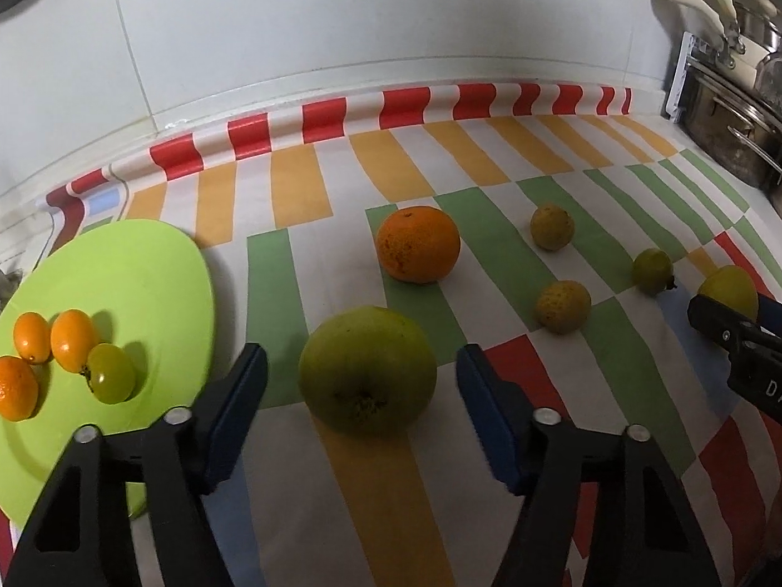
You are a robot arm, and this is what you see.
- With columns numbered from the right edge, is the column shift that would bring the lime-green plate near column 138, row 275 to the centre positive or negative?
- negative
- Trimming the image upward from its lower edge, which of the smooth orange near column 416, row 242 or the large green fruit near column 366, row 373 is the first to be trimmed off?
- the large green fruit
